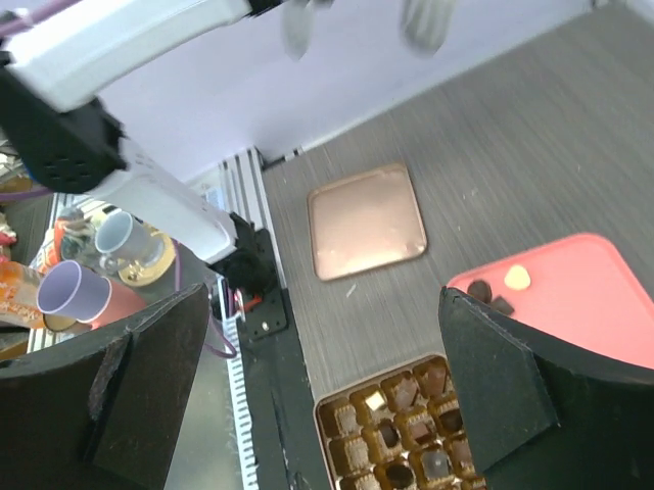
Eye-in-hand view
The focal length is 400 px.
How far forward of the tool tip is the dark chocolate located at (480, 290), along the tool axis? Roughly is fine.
8 in from the fingertips.

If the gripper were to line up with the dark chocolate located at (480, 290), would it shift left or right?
I'd say right.

